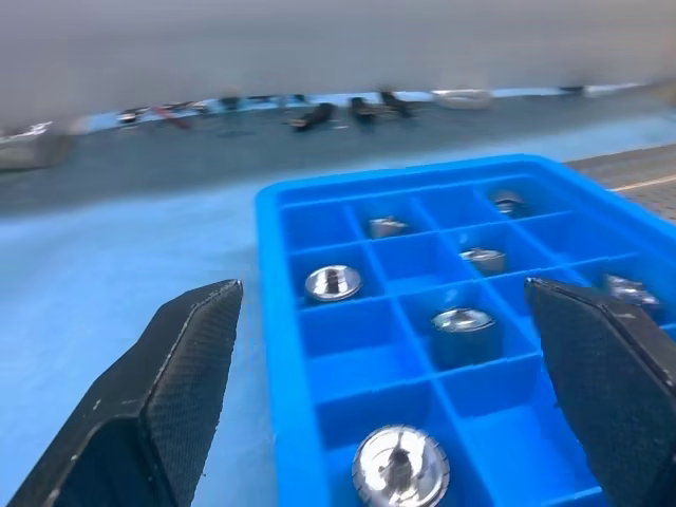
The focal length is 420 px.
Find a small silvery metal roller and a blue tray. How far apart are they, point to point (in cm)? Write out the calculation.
Small silvery metal roller: at (399, 465), depth ≈ 15.9 cm
Blue tray: at (493, 421), depth ≈ 19.2 cm
Offset in the image plane ≈ 4.8 cm
Depth offset = 19.2 - 15.9 = 3.3 cm
Straight-line distance = √(offset in the image plane² + depth offset²) = √(4.8² + 3.3²) = 5.8 cm
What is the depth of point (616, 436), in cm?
7.1
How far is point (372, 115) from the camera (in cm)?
66.2
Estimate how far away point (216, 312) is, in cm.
8.6
